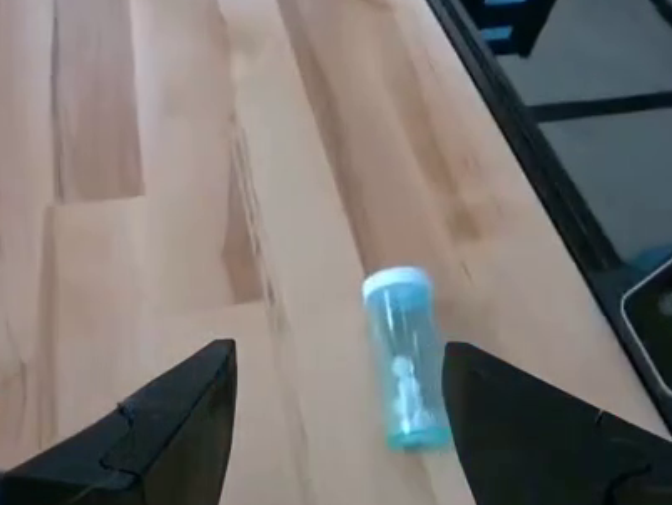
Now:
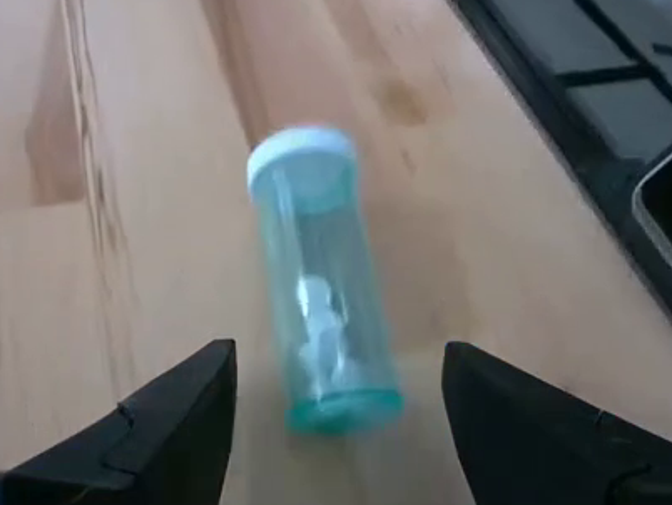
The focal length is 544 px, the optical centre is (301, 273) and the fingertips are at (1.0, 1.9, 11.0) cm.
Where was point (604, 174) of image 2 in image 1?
[606, 281]
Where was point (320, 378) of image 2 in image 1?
[406, 419]
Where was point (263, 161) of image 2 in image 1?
[373, 286]
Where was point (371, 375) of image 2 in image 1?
[435, 418]
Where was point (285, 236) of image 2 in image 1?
[387, 333]
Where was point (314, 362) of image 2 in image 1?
[403, 409]
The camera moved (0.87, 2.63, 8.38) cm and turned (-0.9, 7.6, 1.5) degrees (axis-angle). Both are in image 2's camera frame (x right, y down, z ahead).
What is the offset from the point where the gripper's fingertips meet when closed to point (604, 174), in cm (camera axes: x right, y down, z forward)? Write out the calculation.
In image 1: (606, 281)
Lens distortion: small
Corrected for the turn = (606, 281) rotated by (0.9, -7.6, -1.5) degrees = (517, 266)
Parallax in y = 266 - 174 = 92 px
Pixels from centre = 266 - 273 = -7 px
Depth = (focal length · move down - pixels from centre · move ahead) / parallax = (544 · 2.63 - (-7) · 8.38) / 92 = (1430.72 - (-58.66)) / 92 = 1489.38 / 92 = 16.2 cm
Right of the camera = (x - centre x) · depth / focal length = (604 - 301) · 16.2 / 544 = 9.0 cm
Down from the camera = (y - centre y) · depth / focal length = (174 - 273) · 16.2 / 544 = -2.9 cm
From the fingertips = (right, down, depth) - fingertips = (9.0, -2.9, 16.2) - (1.0, 1.9, 11.0) = (8.0, -4.8, 5.2) cm
Between the fingers? no
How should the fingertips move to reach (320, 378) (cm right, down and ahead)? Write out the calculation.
In image 1: (406, 419)
Lens distortion: small
Corrected for the turn = (406, 419) rotated by (0.9, -7.6, -1.5) degrees = (336, 406)
Parallax in y = 406 - 378 = 28 px
Pixels from centre = 406 - 273 = 133 px
Depth = (focal length · move down - pixels from centre · move ahead) / parallax = (544 · 2.63 - 133 · 8.38) / 28 = (1430.72 - 1114.54) / 28 = 316.18 / 28 = 11.3 cm
Right of the camera = (x - centre x) · depth / focal length = (320 - 301) · 11.3 / 544 = 0.4 cm
Down from the camera = (y - centre y) · depth / focal length = (378 - 273) · 11.3 / 544 = 2.2 cm
From the fingertips = (right, down, depth) - fingertips = (0.4, 2.2, 11.3) - (1.0, 1.9, 11.0) = (-0.6, 0.3, 0.3) cm
Between the fingers? yes
